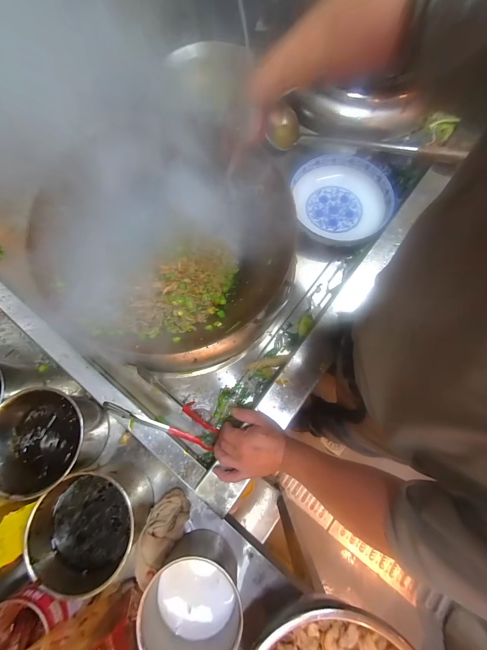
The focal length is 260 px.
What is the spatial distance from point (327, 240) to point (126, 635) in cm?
78.4

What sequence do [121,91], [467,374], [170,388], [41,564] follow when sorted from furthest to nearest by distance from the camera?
[121,91], [170,388], [41,564], [467,374]

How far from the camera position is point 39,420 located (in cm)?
45.8

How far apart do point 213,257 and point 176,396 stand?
311 mm

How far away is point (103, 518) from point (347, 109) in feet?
3.31

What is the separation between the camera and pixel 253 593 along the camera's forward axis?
418mm

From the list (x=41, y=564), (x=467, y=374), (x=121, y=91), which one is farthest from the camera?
(x=121, y=91)

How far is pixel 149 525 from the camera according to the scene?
1.367 feet

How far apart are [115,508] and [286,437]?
295 millimetres

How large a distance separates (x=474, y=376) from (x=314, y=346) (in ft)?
1.05

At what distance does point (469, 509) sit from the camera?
0.22 m

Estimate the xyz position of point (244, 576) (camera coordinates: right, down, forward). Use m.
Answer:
(0.001, 0.419, 0.427)

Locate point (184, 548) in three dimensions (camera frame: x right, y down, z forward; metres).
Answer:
(-0.098, 0.372, 0.428)

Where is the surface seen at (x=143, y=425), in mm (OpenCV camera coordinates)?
(-192, 195, 495)

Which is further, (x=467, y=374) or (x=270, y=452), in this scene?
(x=270, y=452)

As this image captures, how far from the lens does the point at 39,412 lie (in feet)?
1.51

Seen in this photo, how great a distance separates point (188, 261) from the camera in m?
0.53

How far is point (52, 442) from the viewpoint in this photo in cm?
45.6

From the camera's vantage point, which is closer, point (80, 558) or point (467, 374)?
point (467, 374)

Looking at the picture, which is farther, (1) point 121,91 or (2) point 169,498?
(1) point 121,91

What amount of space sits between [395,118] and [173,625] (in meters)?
1.12

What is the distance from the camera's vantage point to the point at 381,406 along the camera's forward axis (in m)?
0.29

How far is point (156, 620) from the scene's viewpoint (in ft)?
1.24
